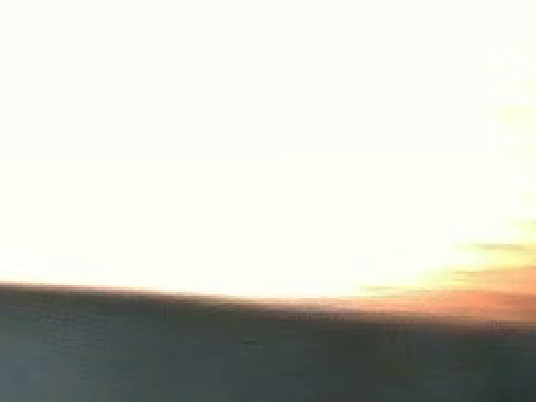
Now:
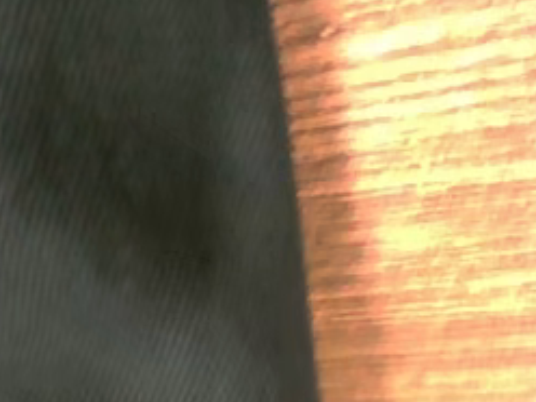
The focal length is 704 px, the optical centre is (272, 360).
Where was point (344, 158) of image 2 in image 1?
out of view
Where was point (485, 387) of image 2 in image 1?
out of view
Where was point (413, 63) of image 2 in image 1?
out of view
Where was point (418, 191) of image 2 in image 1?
out of view
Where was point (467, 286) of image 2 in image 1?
out of view
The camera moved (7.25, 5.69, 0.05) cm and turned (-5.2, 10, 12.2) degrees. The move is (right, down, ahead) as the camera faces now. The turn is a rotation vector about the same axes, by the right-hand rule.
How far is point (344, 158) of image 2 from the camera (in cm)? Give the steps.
In image 1: out of view, so can't triangulate
Depth ~ 9.0 cm
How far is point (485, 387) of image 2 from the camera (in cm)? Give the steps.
In image 1: out of view, so can't triangulate
Depth ~ 9.8 cm
